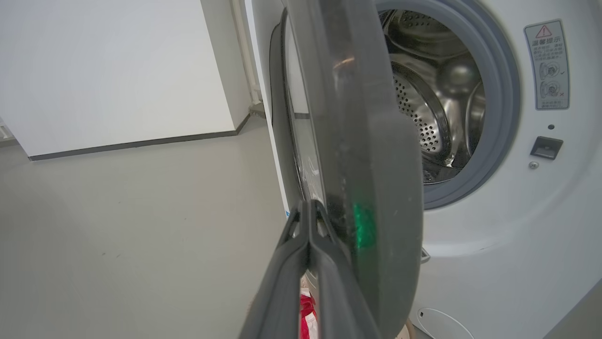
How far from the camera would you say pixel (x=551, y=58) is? Roughly 0.197 metres.
